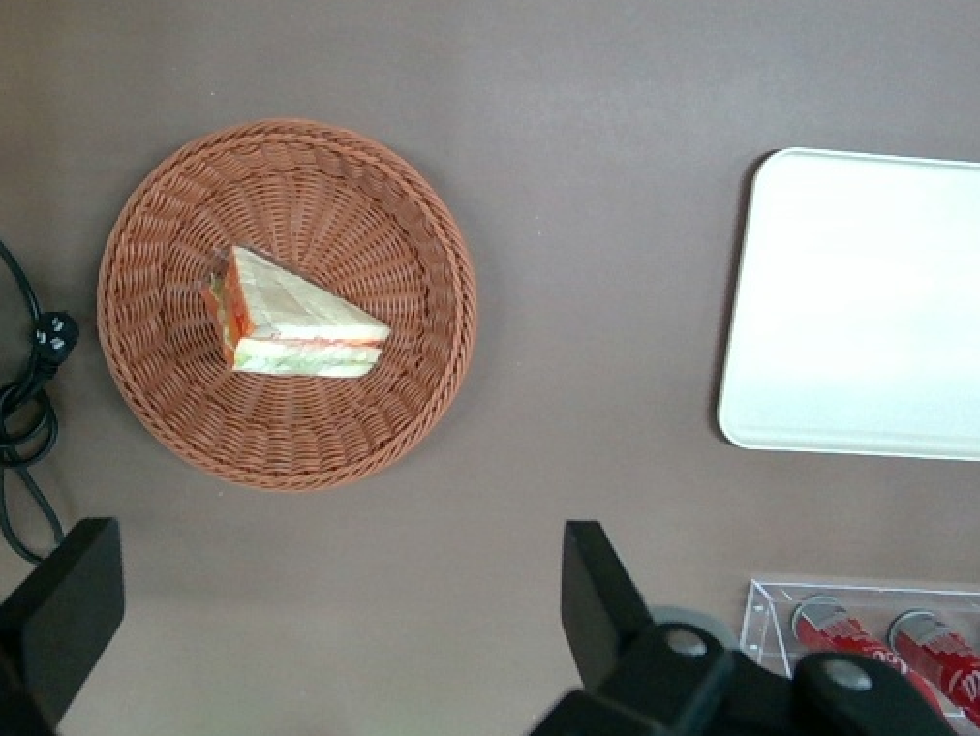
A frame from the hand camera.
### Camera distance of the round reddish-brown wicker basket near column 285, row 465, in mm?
621mm

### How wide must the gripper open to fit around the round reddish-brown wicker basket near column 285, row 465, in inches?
11.5in

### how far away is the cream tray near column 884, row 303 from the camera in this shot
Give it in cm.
65.7cm

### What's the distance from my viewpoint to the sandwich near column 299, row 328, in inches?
20.9in

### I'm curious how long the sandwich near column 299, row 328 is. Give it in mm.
140mm

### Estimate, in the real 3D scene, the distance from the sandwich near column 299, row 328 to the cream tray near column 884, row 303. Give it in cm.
51.3cm

